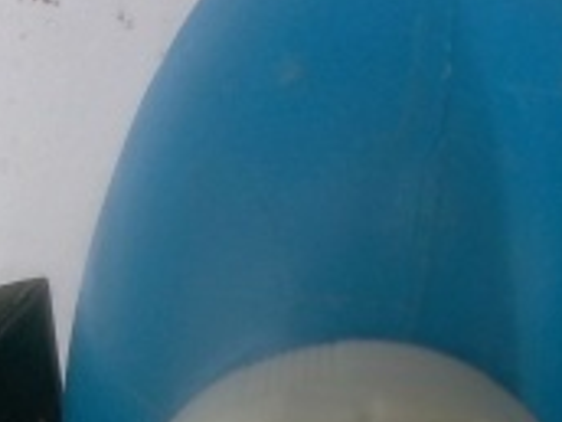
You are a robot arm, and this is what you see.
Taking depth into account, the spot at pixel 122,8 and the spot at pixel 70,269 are 76 millimeters apart.
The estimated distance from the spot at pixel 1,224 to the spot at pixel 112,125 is 44 millimeters.
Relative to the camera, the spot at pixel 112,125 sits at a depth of 205 millimeters.
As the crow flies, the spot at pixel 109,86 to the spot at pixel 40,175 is 32 millimeters.
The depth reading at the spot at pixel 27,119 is 203 millimeters.
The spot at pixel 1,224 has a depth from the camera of 209 millimeters.
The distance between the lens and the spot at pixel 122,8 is 199 millimeters.
